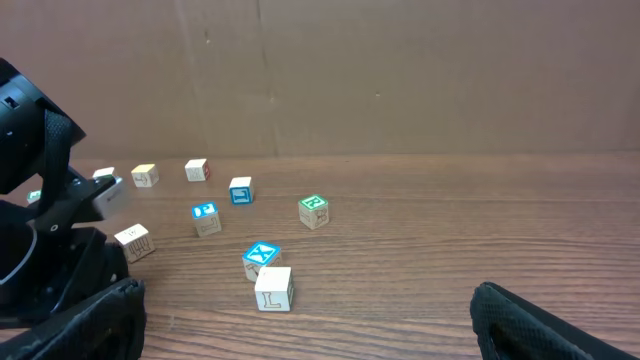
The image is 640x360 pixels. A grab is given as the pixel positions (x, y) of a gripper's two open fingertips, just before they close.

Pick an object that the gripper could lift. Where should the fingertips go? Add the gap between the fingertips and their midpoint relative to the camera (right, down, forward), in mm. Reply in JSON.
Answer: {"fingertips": [[227, 197], [261, 195]], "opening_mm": 53, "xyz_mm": [-111, 27, 494]}

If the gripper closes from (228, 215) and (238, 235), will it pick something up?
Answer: No

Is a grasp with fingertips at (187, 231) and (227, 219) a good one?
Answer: Yes

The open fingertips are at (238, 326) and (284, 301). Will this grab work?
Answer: No

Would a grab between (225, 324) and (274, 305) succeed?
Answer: No

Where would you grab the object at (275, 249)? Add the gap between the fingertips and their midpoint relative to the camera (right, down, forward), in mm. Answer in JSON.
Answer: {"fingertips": [[239, 267], [308, 295]], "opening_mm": 89, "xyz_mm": [-46, 105, 333]}

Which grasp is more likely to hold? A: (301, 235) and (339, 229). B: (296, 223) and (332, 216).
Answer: B

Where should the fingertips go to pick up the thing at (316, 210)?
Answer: [[292, 219], [335, 215]]

